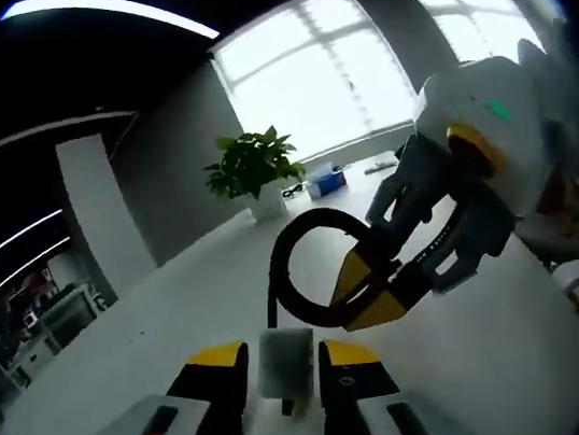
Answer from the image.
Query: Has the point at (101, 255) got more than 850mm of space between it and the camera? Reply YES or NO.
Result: YES
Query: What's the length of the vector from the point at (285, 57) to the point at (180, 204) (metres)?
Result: 2.196
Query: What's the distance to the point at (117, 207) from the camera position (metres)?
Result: 2.197
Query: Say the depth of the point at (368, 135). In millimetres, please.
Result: 1980
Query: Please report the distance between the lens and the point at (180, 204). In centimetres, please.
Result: 276.3
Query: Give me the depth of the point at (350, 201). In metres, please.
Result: 0.602
